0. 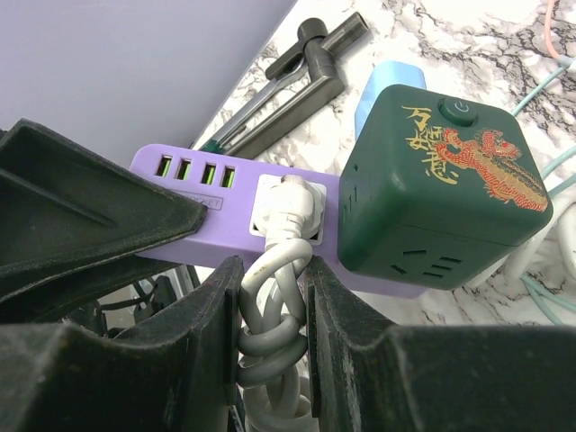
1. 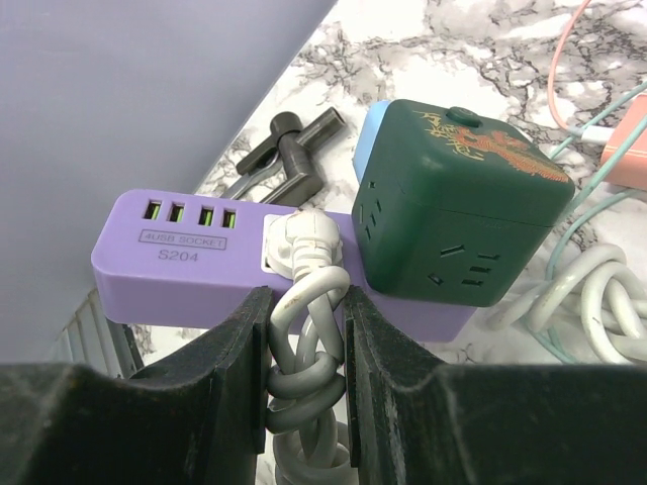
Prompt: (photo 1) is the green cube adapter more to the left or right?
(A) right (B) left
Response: A

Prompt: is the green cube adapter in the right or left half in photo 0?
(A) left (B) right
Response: B

